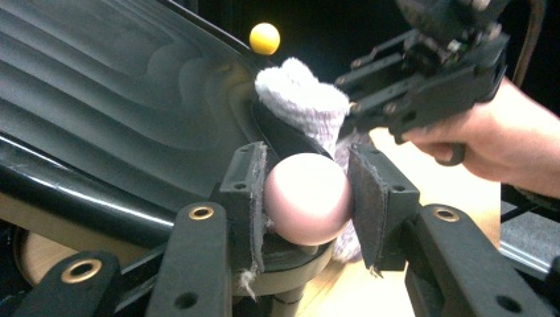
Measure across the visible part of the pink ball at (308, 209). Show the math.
True size ~ 3.1 cm
Edge pixels: (308, 153), (308, 245)
Size in pixels = 245 - 153 = 92 px
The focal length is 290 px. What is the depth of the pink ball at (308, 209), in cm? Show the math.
Distance from the camera = focal length * true size / size in pixels = 290 * 3.1 / 92 = 9.8 cm
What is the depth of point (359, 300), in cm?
21.3
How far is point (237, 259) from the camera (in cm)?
7.8
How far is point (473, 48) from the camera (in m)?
0.166
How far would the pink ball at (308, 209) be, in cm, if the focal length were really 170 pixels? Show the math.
Distance from the camera = focal length * true size / size in pixels = 170 * 3.1 / 92 = 5.7 cm
